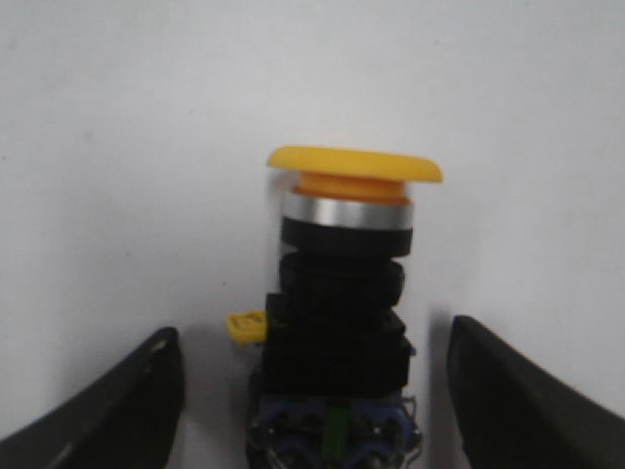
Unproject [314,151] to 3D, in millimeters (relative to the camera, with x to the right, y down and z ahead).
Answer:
(0, -17, 98)

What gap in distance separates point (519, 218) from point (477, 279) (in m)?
0.02

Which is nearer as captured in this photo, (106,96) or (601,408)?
(601,408)

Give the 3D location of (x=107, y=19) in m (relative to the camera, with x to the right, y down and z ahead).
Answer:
(-0.051, -0.053, 0.122)

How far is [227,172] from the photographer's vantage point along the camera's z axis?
0.13m

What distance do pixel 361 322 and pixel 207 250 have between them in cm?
4.8

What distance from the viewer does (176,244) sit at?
12.8cm

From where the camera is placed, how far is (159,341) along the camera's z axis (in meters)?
0.10

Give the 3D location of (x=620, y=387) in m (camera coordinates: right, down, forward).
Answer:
(0.090, 0.045, 0.147)

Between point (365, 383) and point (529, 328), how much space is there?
0.212ft

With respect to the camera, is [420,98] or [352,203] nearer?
[352,203]

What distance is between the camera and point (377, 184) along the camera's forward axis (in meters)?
0.10

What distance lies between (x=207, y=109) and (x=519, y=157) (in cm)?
8.5

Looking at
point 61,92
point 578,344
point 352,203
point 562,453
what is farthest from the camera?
point 578,344

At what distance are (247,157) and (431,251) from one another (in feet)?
0.18

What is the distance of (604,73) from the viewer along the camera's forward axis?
0.14 m

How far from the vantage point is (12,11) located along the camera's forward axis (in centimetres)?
11.9

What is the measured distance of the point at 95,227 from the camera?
126 mm

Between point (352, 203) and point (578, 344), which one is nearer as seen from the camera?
point (352, 203)

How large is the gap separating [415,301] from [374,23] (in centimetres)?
7.5

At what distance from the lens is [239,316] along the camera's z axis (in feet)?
0.37

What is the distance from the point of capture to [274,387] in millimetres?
101

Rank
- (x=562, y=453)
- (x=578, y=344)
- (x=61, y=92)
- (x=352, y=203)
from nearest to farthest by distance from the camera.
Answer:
1. (x=562, y=453)
2. (x=352, y=203)
3. (x=61, y=92)
4. (x=578, y=344)
